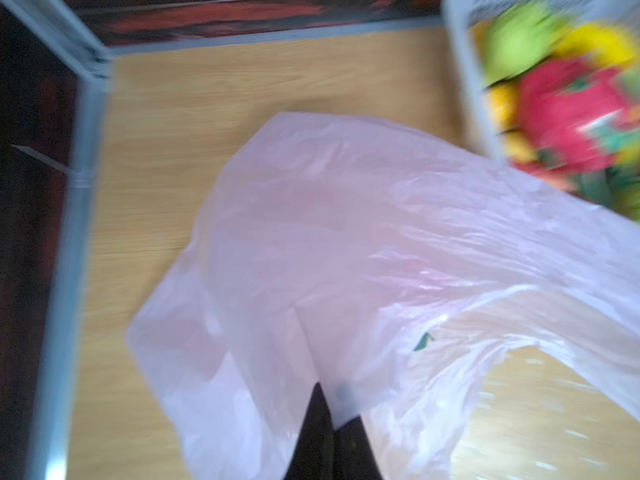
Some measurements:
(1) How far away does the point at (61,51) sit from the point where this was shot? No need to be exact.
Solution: 46 centimetres
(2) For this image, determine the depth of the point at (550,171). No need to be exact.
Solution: 30 centimetres
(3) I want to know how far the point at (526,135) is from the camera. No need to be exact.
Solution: 30 centimetres
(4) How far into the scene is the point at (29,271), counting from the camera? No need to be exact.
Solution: 39 centimetres
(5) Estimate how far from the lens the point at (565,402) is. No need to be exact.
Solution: 30 centimetres
